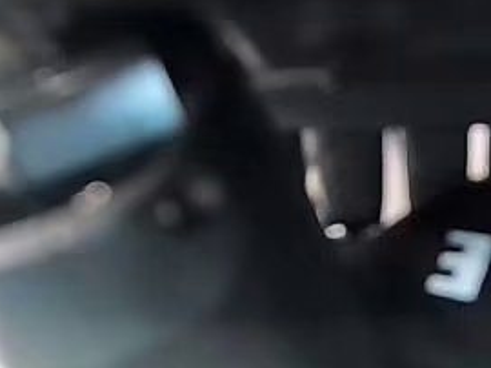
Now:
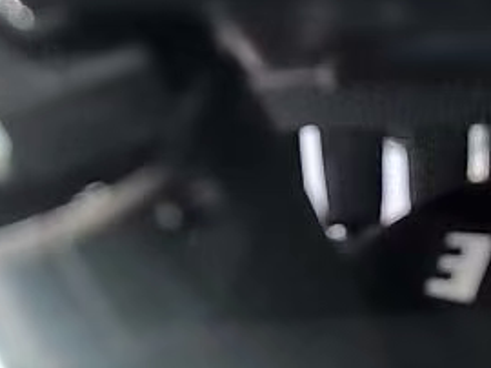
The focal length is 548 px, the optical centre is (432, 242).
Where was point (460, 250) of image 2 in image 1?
moved
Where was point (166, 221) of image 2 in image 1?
on the gripper
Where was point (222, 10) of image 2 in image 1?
on the gripper
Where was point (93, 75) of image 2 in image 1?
on the gripper
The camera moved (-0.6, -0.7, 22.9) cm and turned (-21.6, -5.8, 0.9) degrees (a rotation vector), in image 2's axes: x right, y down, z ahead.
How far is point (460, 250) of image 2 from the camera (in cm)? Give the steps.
Same point in image 1: it moved, so can't triangulate
Estimated depth ~ 11.4 cm
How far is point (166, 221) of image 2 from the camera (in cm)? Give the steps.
Same point in image 1: it moves with the camera, so can't triangulate
Estimated depth ~ 6.0 cm
